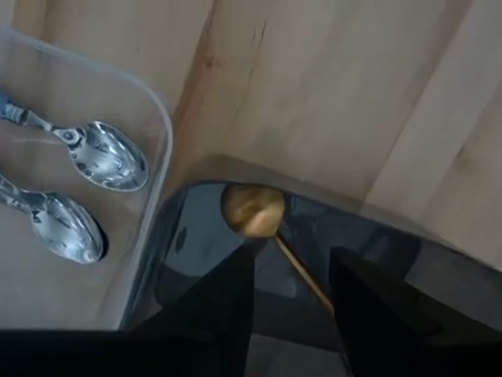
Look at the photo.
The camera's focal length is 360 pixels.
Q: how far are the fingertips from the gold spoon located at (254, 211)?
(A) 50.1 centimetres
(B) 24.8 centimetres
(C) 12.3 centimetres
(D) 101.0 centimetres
C
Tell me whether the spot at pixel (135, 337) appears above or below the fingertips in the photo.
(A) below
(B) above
A
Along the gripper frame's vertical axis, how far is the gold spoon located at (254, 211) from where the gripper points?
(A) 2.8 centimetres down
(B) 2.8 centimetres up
A
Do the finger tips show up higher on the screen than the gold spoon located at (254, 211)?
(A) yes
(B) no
B
